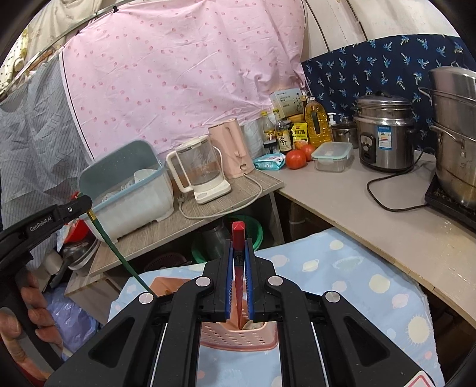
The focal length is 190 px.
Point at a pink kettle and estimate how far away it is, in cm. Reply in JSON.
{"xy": [227, 136], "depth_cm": 70.6}
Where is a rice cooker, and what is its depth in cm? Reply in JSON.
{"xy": [384, 117], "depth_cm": 40.7}
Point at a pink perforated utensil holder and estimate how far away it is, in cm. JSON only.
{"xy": [225, 336], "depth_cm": 21.6}
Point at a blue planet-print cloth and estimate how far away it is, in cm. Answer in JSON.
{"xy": [324, 261], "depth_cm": 37.1}
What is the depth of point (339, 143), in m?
0.68
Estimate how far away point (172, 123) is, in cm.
78.0
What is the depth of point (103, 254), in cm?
57.0
